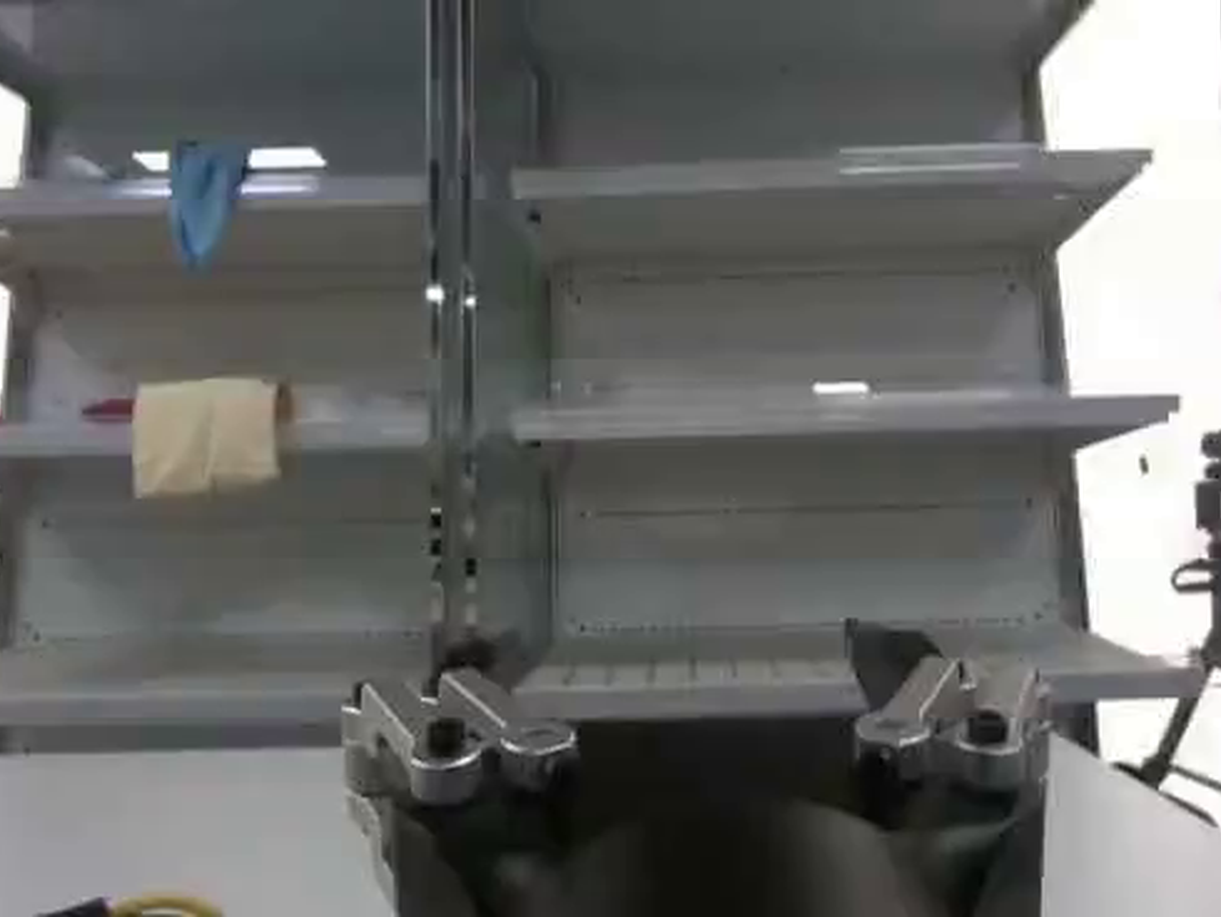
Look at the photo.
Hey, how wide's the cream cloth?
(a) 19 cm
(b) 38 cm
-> a
